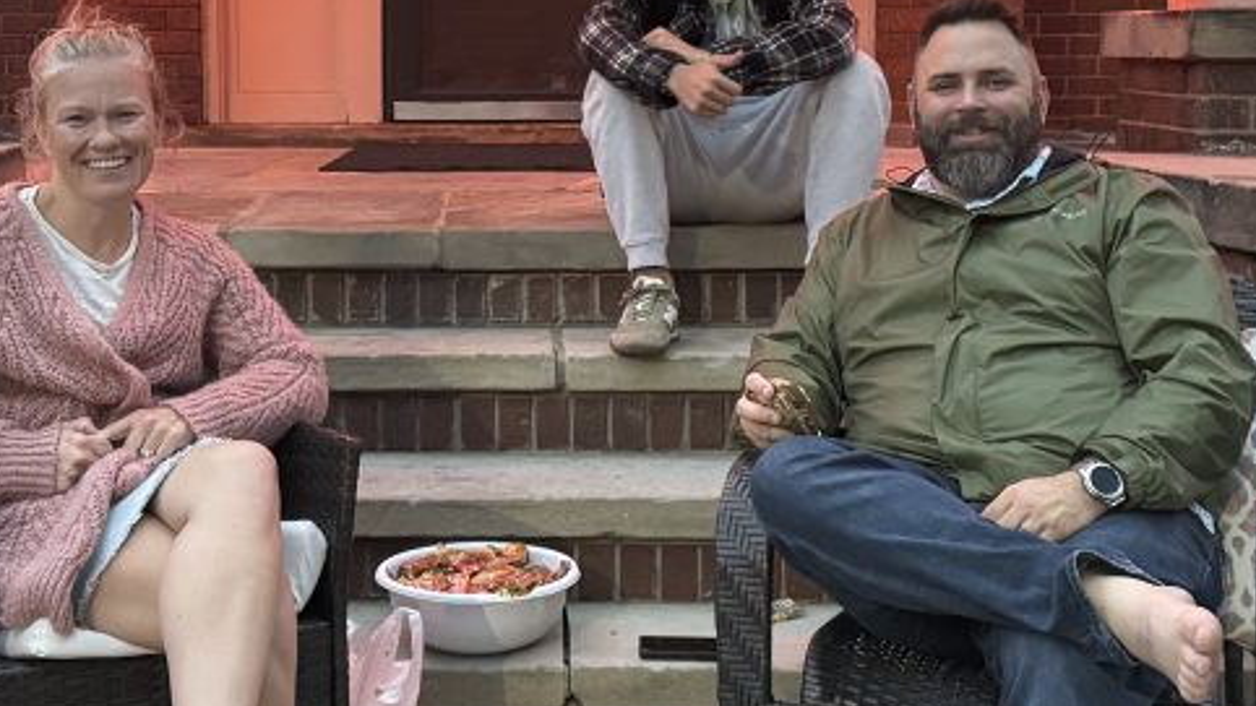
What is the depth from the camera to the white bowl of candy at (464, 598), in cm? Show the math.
Edges: (374, 581), (579, 581)
Actual size parallel to the image plane: about 31.5 cm
Size in the image = 579 - 374 = 205 px
Focal length: about 1980 px
Distance from the camera = focal length * actual size / size in the image = 1980 * 31.5 / 205 = 304.2 cm
